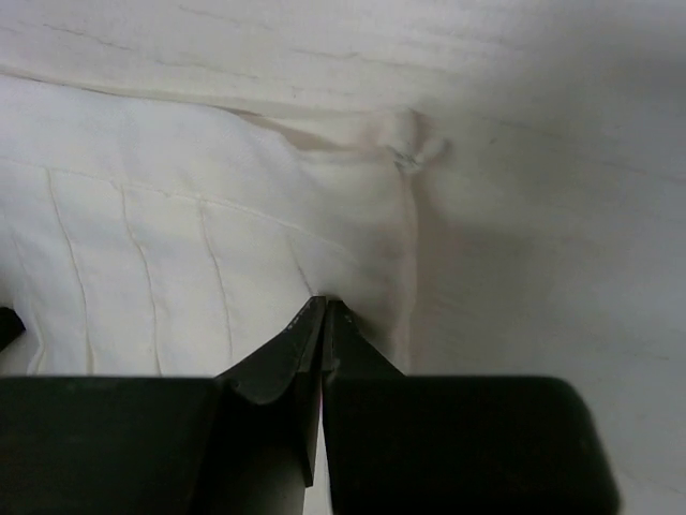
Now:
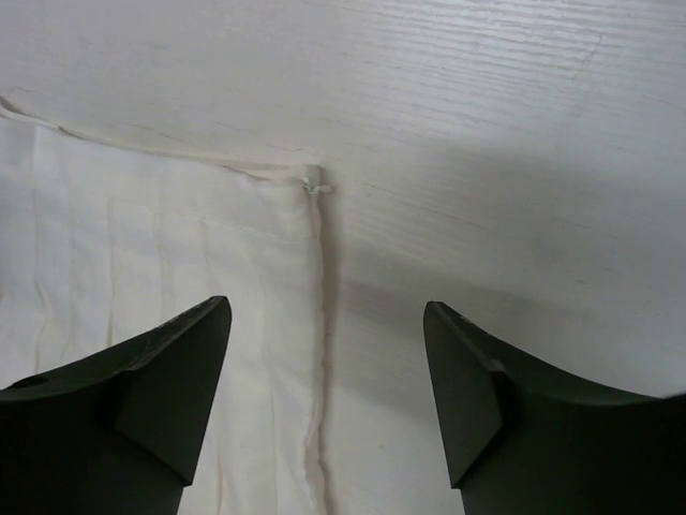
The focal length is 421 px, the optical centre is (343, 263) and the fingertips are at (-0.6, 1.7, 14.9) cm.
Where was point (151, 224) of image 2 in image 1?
[120, 209]
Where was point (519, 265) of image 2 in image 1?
out of view
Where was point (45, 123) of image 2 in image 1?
out of view
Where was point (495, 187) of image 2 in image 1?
out of view
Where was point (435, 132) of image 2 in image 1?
out of view
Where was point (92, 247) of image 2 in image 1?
[39, 243]
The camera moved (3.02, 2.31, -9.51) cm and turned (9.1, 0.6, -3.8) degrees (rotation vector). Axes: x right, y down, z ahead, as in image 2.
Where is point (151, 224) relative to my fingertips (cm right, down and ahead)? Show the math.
Match in image 1: (120, 209)
Lens distortion: small
Without the rotation = (120, 209) rotated by (-9.1, -0.6, 3.8) degrees = (119, 261)
Shift in y = 261 - 224 = 37 px
Pixels from centre = 261 - 263 = -2 px
Depth = (focal length * move down - pixels from centre * move ahead) / shift = (421 * 2.31 - (-2) * (-9.51)) / 37 = (972.51 - 19.02) / 37 = 953.49 / 37 = 25.8 cm
Right of the camera = (x - centre x) * depth / focal length = (151 - 343) * 25.8 / 421 = -11.8 cm
Down from the camera = (y - centre y) * depth / focal length = (224 - 263) * 25.8 / 421 = -2.4 cm
Offset = (right, down, depth) - fingertips = (-11.8, -2.4, 25.8) - (-0.6, 1.7, 14.9) = (-11.2, -4.1, 10.9) cm
If I closed now, would that point be between the fingertips? no
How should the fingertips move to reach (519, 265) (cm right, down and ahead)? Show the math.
Match in image 1: out of view, so can't triangulate
Depth by eye ~ 18.3 cm
Right of the camera = (x - centre x) * depth / focal length = (519 - 343) * 18.3 / 421 = 7.7 cm
Down from the camera = (y - centre y) * depth / focal length = (265 - 263) * 18.3 / 421 = 0.1 cm
Offset = (right, down, depth) - fingertips = (7.7, 0.1, 18.3) - (-0.6, 1.7, 14.9) = (8.3, -1.6, 3.4) cm
If I closed now, would that point be between the fingertips? no
